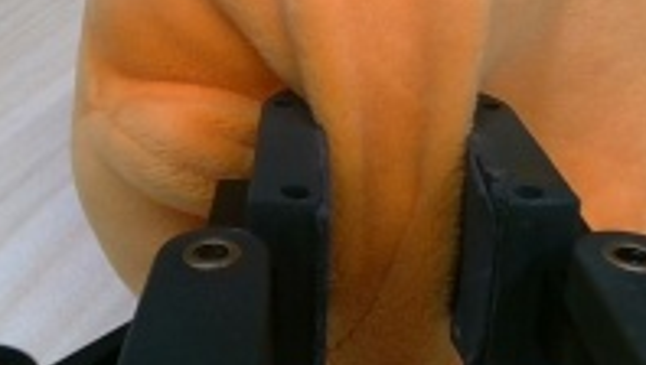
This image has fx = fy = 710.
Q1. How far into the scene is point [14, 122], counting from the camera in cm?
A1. About 20.3 centimetres

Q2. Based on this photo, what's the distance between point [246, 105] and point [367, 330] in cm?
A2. About 3.7 centimetres

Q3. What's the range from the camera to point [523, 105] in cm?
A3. About 10.4 centimetres

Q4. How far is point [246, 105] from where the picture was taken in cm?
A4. About 10.5 centimetres

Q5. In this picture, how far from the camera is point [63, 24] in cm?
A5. About 22.3 centimetres

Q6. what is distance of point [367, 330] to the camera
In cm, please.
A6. About 9.8 centimetres

